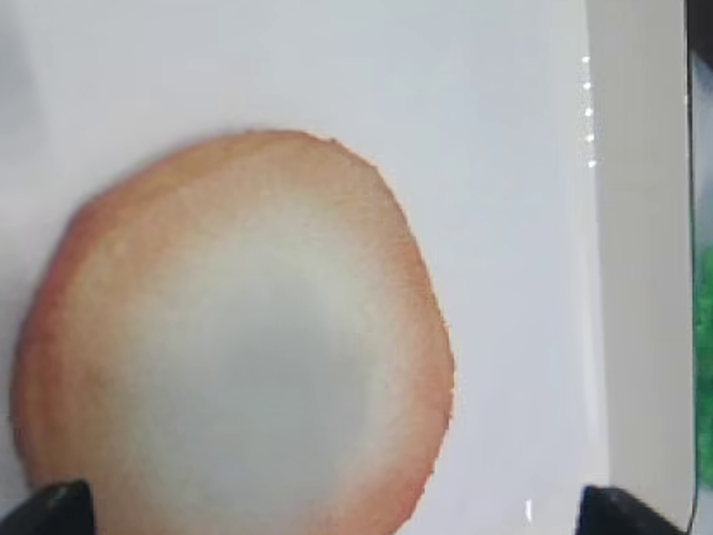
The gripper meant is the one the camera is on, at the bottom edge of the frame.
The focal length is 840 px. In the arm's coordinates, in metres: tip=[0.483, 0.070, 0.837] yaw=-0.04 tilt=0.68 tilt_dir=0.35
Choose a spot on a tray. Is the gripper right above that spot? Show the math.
Tray: at (641, 292)
Going straight down, the gripper lands at: (199, 452)
Gap right in the picture ≈ 0.147 m
Gap up in the picture ≈ 0.019 m
Picture right, in the arm's axes = (cos(yaw), sin(yaw)) = (cos(-0.04), sin(-0.04)) = (0.999, -0.040)
Picture up, in the arm's axes = (-sin(yaw), cos(yaw)) = (0.040, 0.999)
Move = gap right × picture right + gap up × picture up = 0.147 × (0.999, -0.040) + 0.019 × (0.040, 0.999) = (0.148, 0.013) m
Goal = tip + move = (0.483, 0.070) + (0.148, 0.013) = (0.631, 0.083) m
Distance to move = √(0.148² + 0.013²) = 0.149 m
Lined up (within 0.02 m)? 0.149 ≥ 0.02, so no
